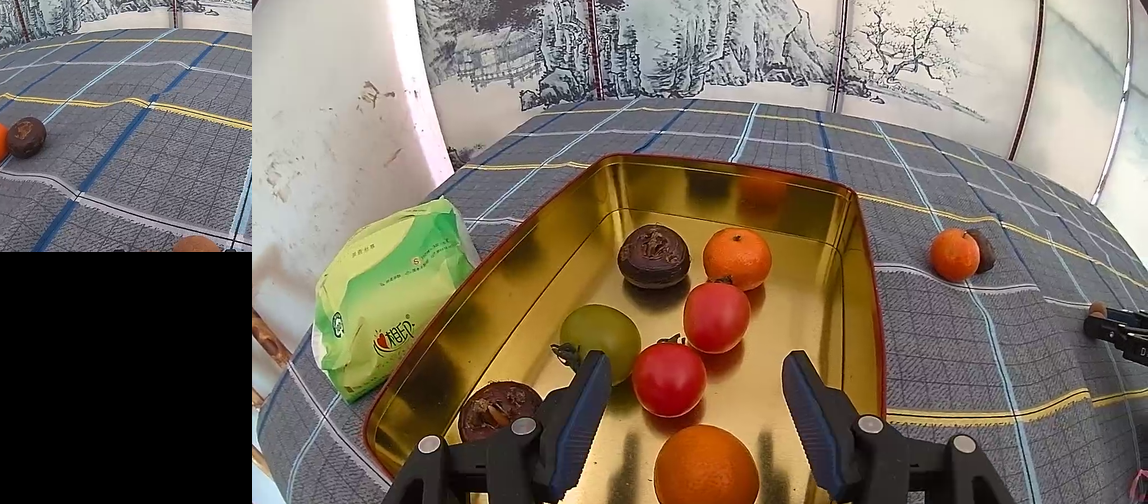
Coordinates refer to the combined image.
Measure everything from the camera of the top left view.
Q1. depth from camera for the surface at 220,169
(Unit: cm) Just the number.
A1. 16

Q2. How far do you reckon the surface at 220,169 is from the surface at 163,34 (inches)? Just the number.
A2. 14

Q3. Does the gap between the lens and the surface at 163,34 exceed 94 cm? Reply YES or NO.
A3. NO.

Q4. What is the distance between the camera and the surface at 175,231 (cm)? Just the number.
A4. 13

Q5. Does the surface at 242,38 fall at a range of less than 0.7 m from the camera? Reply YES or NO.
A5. YES.

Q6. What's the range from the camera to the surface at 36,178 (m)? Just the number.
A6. 0.19

